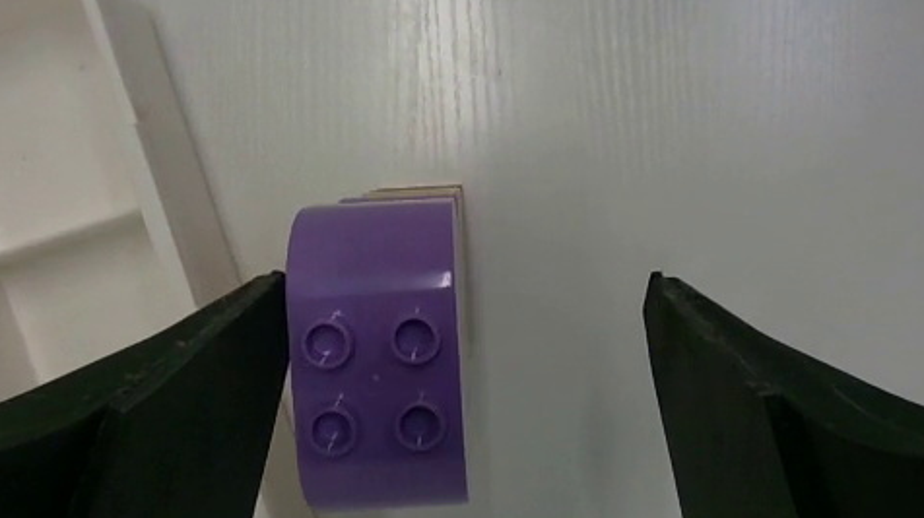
<question>Please estimate the real-world length of the purple brick, taking its longest visible dimension. Answer in mm. Leave out the unit.</question>
<answer>58</answer>
<question>Could you tell me the width of the purple brick in mm? Leave out the unit.</question>
<answer>30</answer>
<question>Give the depth of the purple brick relative to the camera. Answer in mm. Leave out the unit.</question>
<answer>141</answer>
